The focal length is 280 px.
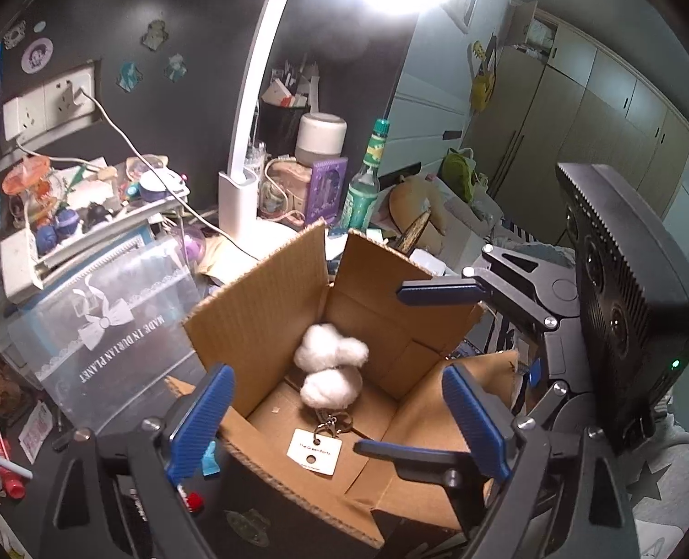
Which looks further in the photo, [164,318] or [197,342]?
[164,318]

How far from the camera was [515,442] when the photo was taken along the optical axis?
6.4cm

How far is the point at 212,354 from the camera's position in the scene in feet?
0.537

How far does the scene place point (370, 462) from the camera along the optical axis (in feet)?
0.793

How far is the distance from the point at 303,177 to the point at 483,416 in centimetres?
48.1

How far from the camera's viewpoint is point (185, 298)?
0.289 metres

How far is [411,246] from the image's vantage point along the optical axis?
559 mm

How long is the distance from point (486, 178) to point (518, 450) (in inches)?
97.87

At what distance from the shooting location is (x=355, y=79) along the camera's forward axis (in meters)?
0.442

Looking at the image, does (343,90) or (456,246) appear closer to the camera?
(343,90)

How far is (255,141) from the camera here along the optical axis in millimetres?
467

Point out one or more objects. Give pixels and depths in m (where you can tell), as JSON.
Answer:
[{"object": "open cardboard box", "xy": [267, 298], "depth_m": 0.204}, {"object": "white desk lamp", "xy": [237, 197], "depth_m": 0.371}, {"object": "green glass bottle", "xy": [363, 184]}, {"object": "clear plastic storage box", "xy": [106, 325]}, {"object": "purple case", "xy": [326, 188], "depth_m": 0.519}, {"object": "white paper tag", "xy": [315, 451], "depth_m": 0.246}]

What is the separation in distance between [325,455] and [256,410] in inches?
3.48

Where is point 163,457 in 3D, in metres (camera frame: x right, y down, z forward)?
(-0.056, 0.055, 0.060)

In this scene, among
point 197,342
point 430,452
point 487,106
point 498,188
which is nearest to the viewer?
point 430,452

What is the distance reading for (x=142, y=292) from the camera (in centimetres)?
24.4

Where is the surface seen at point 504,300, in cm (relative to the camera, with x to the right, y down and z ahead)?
(9.4, 1.2, 14.5)

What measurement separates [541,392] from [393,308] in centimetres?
16.3
